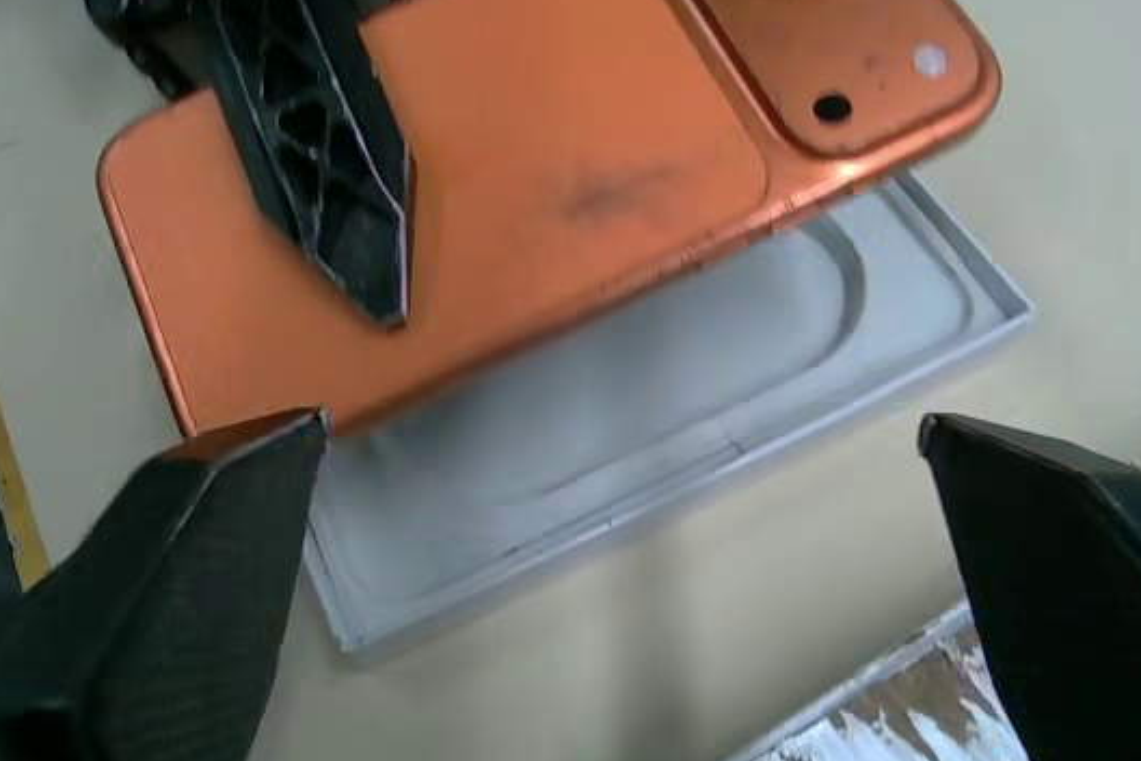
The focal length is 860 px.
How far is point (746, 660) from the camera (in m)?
0.176
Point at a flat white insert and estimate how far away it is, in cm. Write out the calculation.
Location: (835, 312)
Endpoints: (313, 569), (976, 243)
Span in pixels = √((976 - 313)² + (569 - 243)²) = 739 px
Physical span ≈ 17.9 cm
Distance = focal length × physical span / span in pixels = 860 × 17.9 / 739 = 20.8 cm
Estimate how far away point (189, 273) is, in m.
0.138
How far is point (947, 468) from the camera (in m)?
0.097
